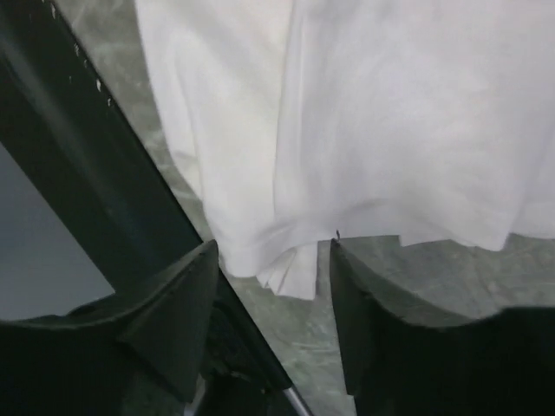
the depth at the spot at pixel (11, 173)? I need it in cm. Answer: The spot at pixel (11, 173) sits about 30 centimetres away.
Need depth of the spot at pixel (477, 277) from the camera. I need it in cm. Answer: 24 centimetres.
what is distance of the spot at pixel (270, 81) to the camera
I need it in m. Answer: I'd say 0.22 metres.
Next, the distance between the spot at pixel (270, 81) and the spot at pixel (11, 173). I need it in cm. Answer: 25 centimetres
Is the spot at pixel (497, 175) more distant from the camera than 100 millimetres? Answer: Yes.
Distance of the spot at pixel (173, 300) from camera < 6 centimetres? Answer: No.
